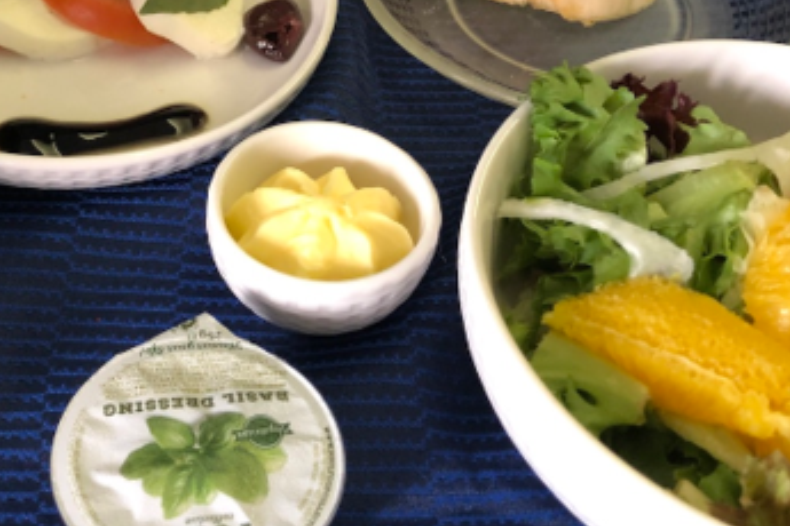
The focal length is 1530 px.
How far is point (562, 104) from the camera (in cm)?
37.1
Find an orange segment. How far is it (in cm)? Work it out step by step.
Location: (683, 351)
Endpoints: (564, 300), (784, 396)
Size in pixels = sqrt((784 - 564)^2 + (396 - 300)^2) = 240 px
Real size ≈ 5.1 cm
Depth = focal length * real size / size in pixels = 1530 * 5.1 / 240 = 32.5 cm
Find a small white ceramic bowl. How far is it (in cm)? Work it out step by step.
Location: (317, 161)
Endpoints: (216, 170), (422, 277)
Size in pixels = sqrt((422 - 216)^2 + (277 - 170)^2) = 232 px
Real size ≈ 5.8 cm
Depth = focal length * real size / size in pixels = 1530 * 5.8 / 232 = 38.2 cm
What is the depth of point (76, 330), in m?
0.38
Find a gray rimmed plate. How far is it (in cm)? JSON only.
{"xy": [536, 42], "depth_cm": 46.3}
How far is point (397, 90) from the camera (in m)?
0.45
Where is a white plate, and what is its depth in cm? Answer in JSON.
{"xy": [24, 88], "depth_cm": 43.8}
